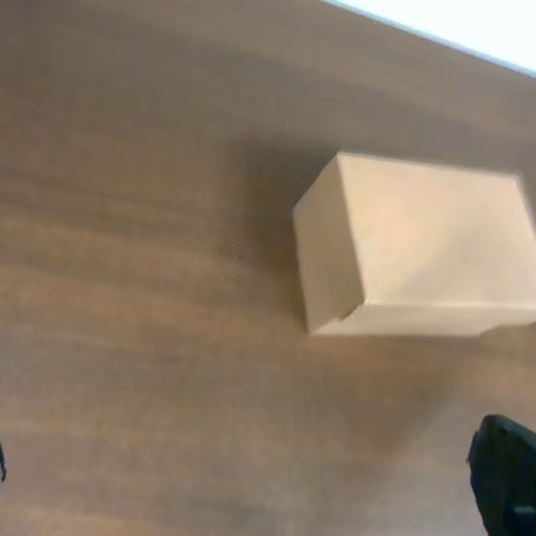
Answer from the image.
(1) Can you confirm the box at pixel column 425, row 259 lies to the right of the end effector? Return JSON.
Solution: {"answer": true}
(2) Is the box at pixel column 425, row 259 still farther away than 10 cm along the line the tool tip is pointing? Return JSON.
Solution: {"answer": true}
